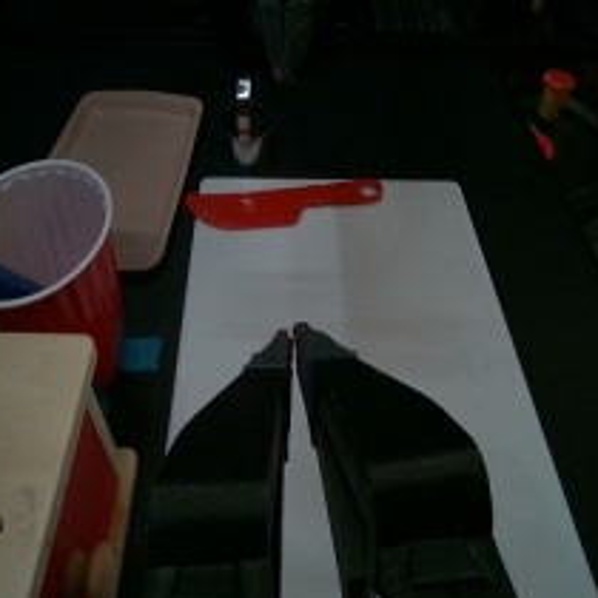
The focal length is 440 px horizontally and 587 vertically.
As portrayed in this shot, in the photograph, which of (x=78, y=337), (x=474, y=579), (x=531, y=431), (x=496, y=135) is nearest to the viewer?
(x=474, y=579)

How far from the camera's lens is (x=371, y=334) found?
0.371 meters

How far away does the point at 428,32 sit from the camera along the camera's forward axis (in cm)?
63.6

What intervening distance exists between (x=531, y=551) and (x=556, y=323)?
0.160 metres

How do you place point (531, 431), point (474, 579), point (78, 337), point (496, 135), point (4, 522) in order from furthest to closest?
point (496, 135) → point (531, 431) → point (78, 337) → point (4, 522) → point (474, 579)

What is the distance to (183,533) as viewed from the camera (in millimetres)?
70

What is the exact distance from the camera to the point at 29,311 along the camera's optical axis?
0.244 meters

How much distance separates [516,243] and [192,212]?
31.7 centimetres

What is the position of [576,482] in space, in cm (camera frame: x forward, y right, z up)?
(31.9, 19.3, -9.5)

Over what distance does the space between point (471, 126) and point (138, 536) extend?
480mm

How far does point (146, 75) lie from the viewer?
21.87 inches

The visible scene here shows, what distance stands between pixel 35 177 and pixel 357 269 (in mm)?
265

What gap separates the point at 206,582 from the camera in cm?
7.0

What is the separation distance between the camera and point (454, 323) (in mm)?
383

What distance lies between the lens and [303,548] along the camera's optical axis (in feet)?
0.933

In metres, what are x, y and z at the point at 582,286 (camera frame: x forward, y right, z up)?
(0.413, 0.257, 0.009)

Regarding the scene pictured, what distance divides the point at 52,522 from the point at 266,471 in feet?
0.504

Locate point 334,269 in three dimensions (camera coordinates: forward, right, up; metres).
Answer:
(0.406, 0.032, 0.021)

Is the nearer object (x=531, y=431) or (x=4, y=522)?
(x=4, y=522)

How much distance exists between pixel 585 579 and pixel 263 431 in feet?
0.968

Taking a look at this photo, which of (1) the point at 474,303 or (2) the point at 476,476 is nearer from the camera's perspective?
(2) the point at 476,476

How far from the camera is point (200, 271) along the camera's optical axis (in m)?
0.394

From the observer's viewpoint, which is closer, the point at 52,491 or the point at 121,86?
the point at 52,491
